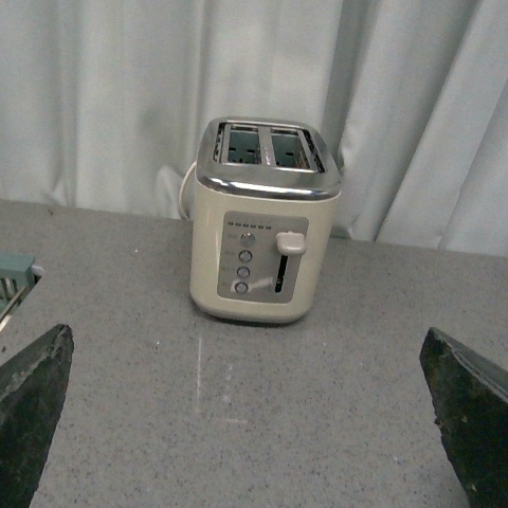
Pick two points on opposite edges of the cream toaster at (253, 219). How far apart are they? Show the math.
True size ~ 14.3 cm
Edges: (191, 213), (330, 227)
Apparent size = sqrt((330 - 191)**2 + (227 - 213)**2) = 140 px
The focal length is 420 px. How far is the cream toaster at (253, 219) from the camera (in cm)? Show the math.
Distance from the camera = focal length * true size / apparent size = 420 * 14.3 / 140 = 42.9 cm
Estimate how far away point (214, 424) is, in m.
0.387
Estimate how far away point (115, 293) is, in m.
0.536
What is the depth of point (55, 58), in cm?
60.5
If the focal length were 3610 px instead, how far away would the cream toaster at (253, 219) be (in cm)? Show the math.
Distance from the camera = focal length * true size / apparent size = 3610 * 14.3 / 140 = 368.7 cm
